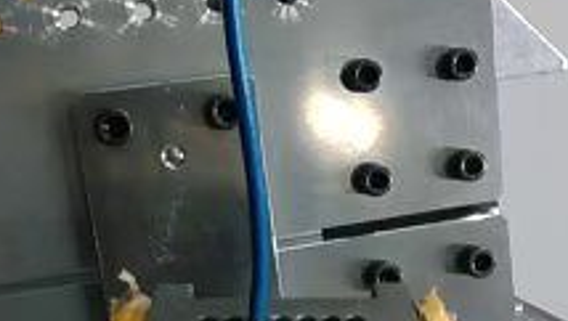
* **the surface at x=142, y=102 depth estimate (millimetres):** 217
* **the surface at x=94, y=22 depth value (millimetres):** 217
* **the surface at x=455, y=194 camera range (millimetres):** 244
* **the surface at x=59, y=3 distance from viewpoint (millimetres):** 214
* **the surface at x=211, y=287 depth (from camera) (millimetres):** 224
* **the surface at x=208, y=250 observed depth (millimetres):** 224
